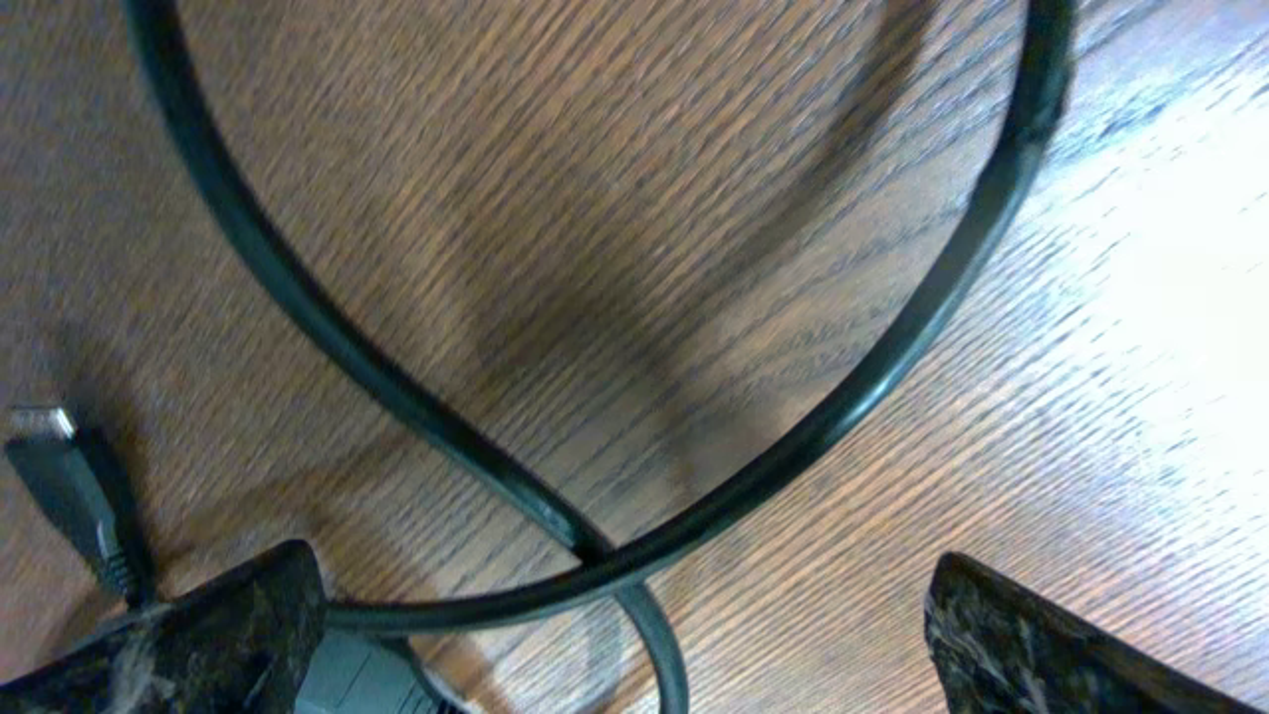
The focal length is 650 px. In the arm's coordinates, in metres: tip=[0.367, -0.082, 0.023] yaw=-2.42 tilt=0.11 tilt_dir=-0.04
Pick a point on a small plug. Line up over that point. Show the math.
Small plug: at (60, 455)
Where the gripper would land: (643, 473)
Error right in the picture ≈ -0.116 m
Error up in the picture ≈ 0.002 m
Picture right, in the arm's axes = (cos(yaw), sin(yaw)) = (cos(-2.42), sin(-2.42)) = (-0.751, -0.661)
Picture up, in the arm's axes = (-sin(yaw), cos(yaw)) = (0.661, -0.751)
Move = error right × picture right + error up × picture up = -0.116 × (-0.751, -0.661) + 0.002 × (0.661, -0.751) = (0.088, 0.075) m
Goal = tip + move = (0.367, -0.082) + (0.088, 0.075) = (0.455, -0.007) m
Length of the move = √(0.088² + 0.075²) = 0.116 m
Lined up to begin with (within 0.02 m)? 0.116 ≥ 0.02, so no
